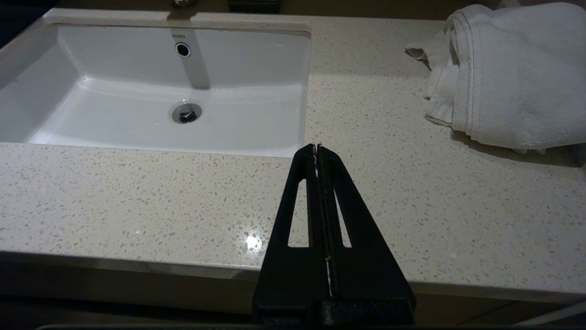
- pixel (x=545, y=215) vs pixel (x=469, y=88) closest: pixel (x=545, y=215)
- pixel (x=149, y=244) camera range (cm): 22.7
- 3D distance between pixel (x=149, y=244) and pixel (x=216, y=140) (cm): 26.6
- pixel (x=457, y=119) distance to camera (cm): 30.3
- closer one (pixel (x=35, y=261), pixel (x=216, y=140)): pixel (x=35, y=261)
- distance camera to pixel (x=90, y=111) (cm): 51.8
